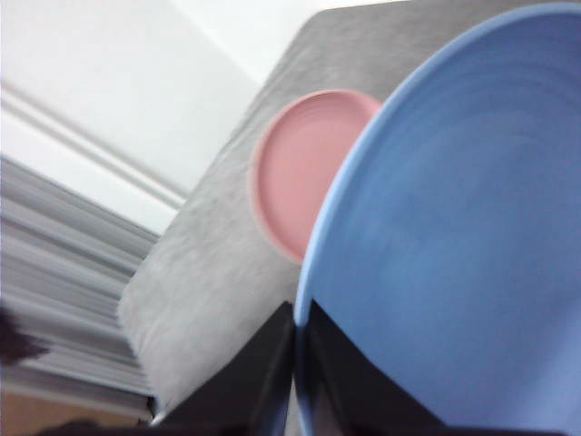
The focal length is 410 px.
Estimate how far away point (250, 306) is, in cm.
60.9
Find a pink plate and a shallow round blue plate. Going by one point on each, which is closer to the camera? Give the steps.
Pink plate: at (303, 147), depth ≈ 45.4 cm
Shallow round blue plate: at (442, 259), depth ≈ 15.5 cm
Depths: 15.5 < 45.4
Answer: shallow round blue plate
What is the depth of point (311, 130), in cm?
45.1
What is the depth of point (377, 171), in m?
0.128
